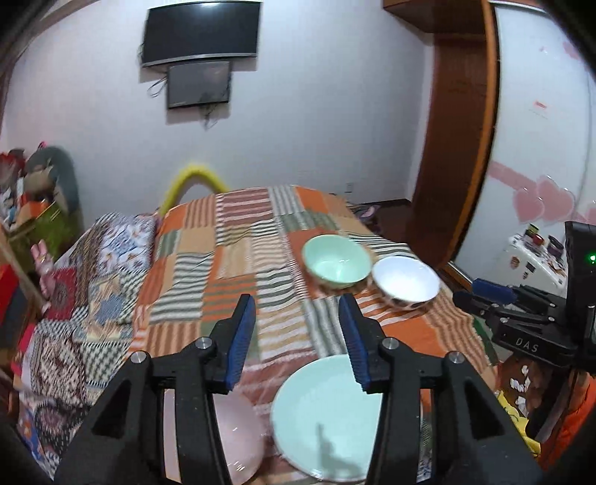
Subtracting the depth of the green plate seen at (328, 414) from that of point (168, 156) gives ninety-seven centimetres.
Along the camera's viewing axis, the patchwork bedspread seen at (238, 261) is fifty-four centimetres out.
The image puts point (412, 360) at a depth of six centimetres.
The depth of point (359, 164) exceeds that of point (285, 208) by one hundred seven centimetres.
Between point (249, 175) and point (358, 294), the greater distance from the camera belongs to point (249, 175).
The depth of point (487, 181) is ninety-seven centimetres.
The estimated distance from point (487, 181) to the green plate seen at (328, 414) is one hundred forty-three centimetres.
